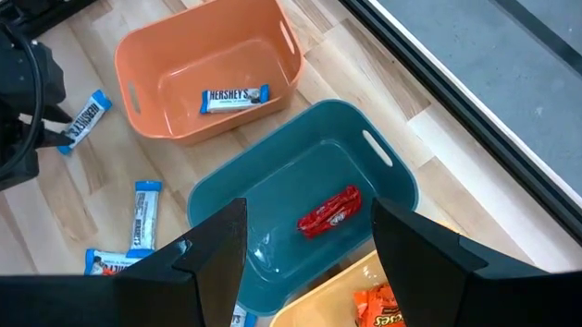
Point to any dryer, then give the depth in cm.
This photo doesn't show any dryer.
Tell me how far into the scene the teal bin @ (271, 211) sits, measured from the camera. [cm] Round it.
36 centimeters.
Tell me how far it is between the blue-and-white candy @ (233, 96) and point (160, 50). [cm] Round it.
11 centimeters.
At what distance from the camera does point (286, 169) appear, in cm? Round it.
37 centimeters.
